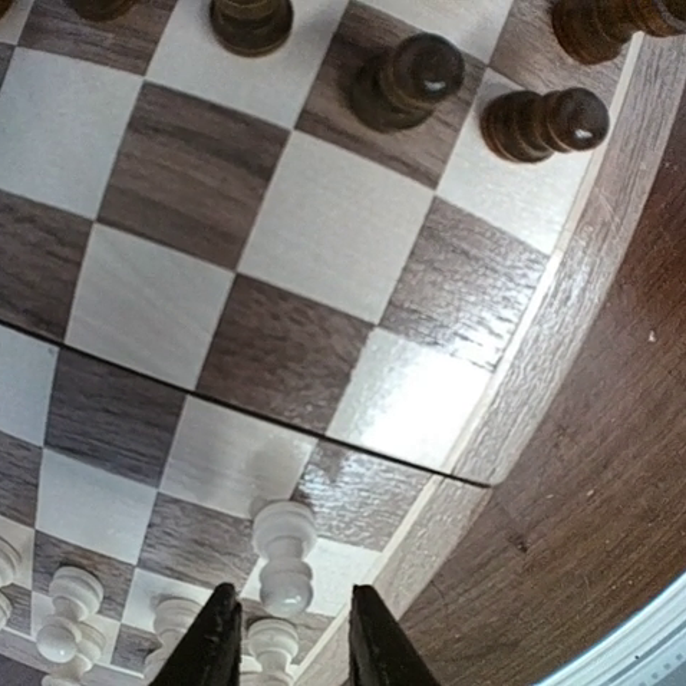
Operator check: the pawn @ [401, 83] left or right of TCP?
Should be right.
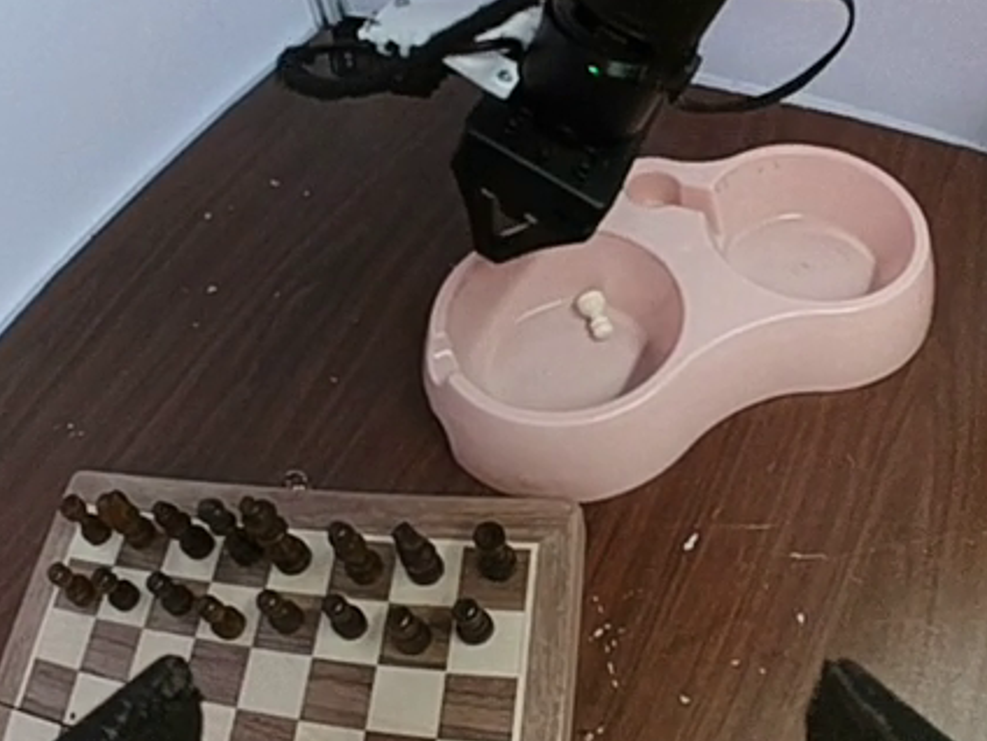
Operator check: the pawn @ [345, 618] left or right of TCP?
Should be left.
